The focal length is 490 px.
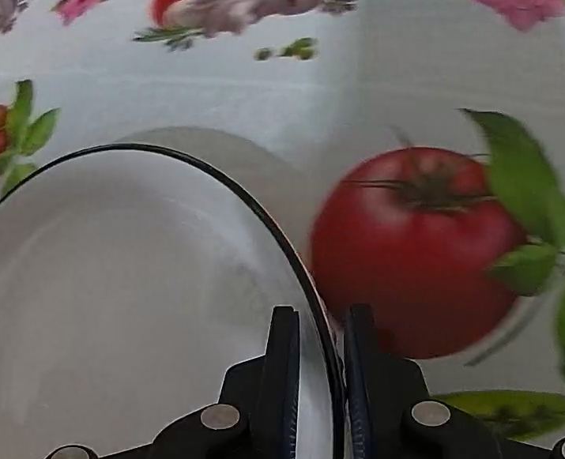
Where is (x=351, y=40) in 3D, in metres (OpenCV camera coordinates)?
(0.026, -0.073, 0.178)

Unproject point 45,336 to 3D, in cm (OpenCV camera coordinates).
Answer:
(-9.3, 4.3, 17.1)

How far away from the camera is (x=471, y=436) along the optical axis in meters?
0.071

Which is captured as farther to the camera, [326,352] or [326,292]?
[326,292]

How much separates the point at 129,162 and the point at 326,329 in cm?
9.2

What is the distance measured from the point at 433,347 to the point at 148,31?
0.194 meters

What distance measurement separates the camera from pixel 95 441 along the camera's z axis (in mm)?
153

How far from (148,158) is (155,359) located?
0.224 ft

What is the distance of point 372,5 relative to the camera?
0.181 meters

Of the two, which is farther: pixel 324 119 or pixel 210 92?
pixel 210 92

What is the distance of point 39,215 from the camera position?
17.8 centimetres

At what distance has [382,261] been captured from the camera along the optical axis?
145 millimetres

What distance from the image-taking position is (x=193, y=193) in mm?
157

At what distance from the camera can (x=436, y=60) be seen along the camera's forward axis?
16.3cm

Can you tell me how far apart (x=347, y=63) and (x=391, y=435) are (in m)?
0.139

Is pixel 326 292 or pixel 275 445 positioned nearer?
pixel 275 445

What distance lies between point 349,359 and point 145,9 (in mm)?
211

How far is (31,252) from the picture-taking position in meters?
0.180

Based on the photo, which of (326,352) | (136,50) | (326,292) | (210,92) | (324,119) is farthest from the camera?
(136,50)

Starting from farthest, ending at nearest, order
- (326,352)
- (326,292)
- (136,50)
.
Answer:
(136,50) > (326,292) > (326,352)

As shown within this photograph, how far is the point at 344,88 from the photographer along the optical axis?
0.171 metres

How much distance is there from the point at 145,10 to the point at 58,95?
0.209 feet

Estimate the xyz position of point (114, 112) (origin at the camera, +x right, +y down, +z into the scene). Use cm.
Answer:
(-7.7, -5.2, 20.8)
